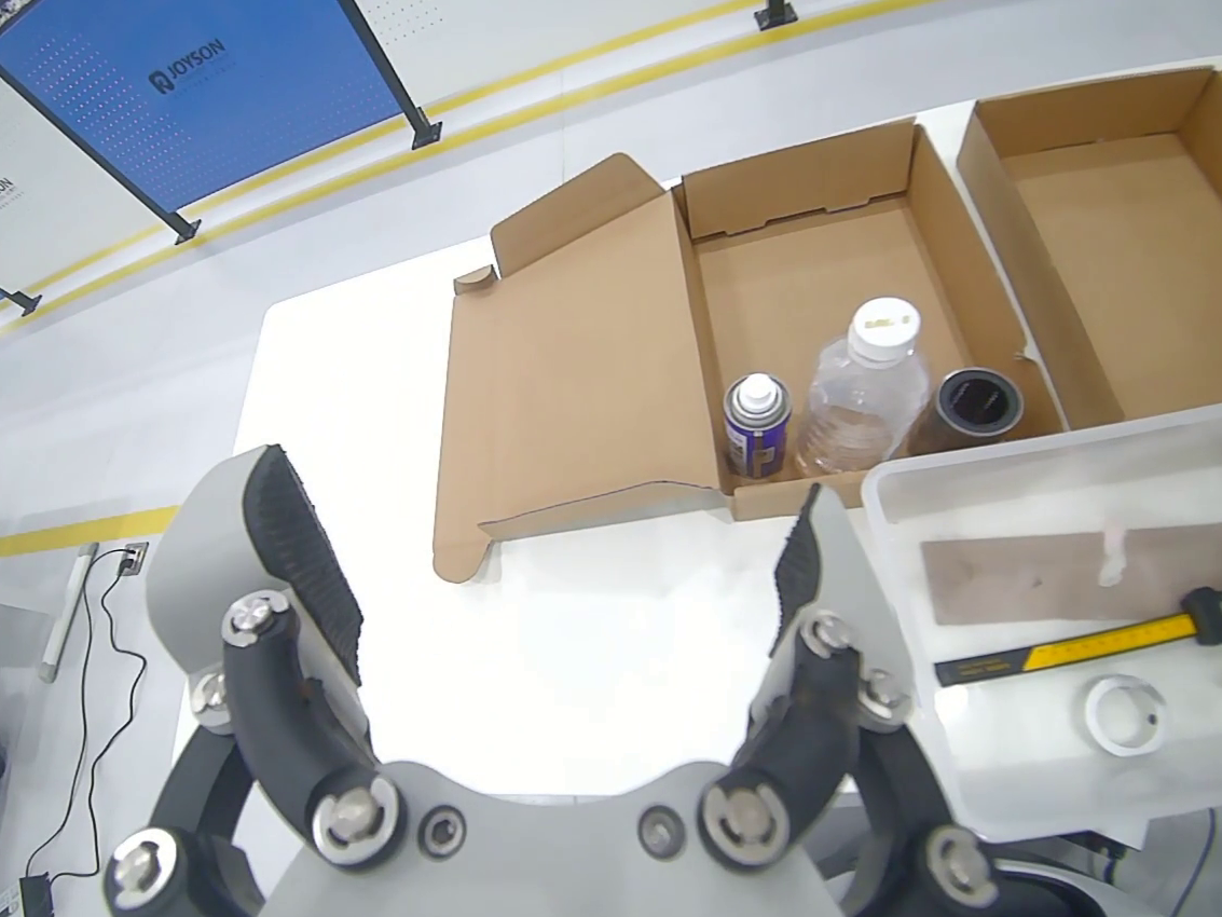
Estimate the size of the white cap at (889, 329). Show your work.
Real size ≈ 3.1 cm
Endpoints: (850, 324), (918, 334)
Size in pixels = √((918 - 850)² + (334 - 324)²) = 69 px
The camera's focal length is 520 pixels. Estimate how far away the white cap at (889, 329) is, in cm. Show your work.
Depth = focal length × real size / size in pixels = 520 × 3.1 / 69 = 23.4 cm
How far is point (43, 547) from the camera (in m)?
1.91
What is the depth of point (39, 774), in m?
1.49
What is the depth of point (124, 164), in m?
2.31
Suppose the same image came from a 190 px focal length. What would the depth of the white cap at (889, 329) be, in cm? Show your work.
Depth = focal length × real size / size in pixels = 190 × 3.1 / 69 = 8.5 cm
